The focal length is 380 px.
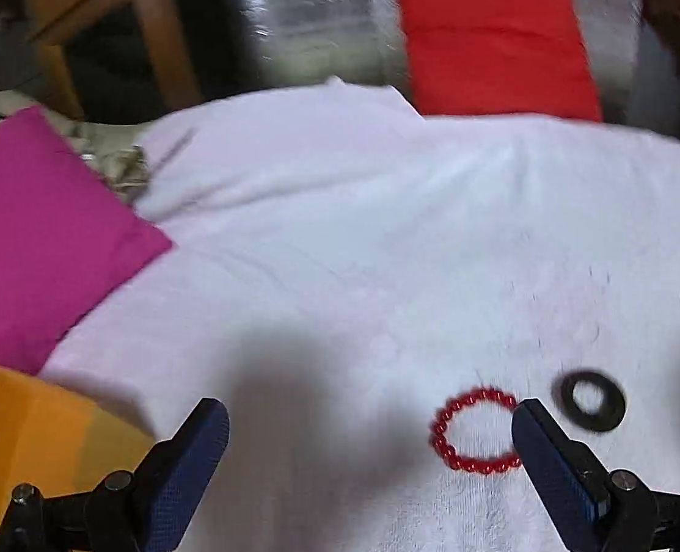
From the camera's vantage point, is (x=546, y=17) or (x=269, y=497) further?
(x=546, y=17)

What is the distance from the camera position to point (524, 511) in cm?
15.8

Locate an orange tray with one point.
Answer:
(26, 466)

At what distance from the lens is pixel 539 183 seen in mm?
376

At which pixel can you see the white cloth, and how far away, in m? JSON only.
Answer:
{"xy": [368, 246], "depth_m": 0.344}

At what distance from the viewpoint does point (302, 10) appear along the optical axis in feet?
2.405

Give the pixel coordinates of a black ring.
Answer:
(592,400)

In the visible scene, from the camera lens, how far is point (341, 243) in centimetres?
35.7

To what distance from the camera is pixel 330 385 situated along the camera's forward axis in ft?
0.805

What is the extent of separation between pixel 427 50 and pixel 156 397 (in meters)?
0.733

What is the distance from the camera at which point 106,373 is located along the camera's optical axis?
291 mm

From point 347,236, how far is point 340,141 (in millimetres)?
186

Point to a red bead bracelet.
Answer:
(475, 430)

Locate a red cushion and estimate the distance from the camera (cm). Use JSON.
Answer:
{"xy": [496, 50], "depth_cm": 59.1}

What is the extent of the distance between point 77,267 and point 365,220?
0.330 m

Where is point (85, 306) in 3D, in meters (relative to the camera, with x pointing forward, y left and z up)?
(0.359, 0.293, -0.030)

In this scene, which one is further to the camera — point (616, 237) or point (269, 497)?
point (616, 237)

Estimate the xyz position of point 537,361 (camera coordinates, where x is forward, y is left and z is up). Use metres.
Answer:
(0.223, -0.132, -0.057)

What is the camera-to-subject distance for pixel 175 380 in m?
0.270

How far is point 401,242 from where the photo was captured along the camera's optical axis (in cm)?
33.9

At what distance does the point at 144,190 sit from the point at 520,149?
0.539 metres

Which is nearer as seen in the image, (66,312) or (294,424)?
(294,424)
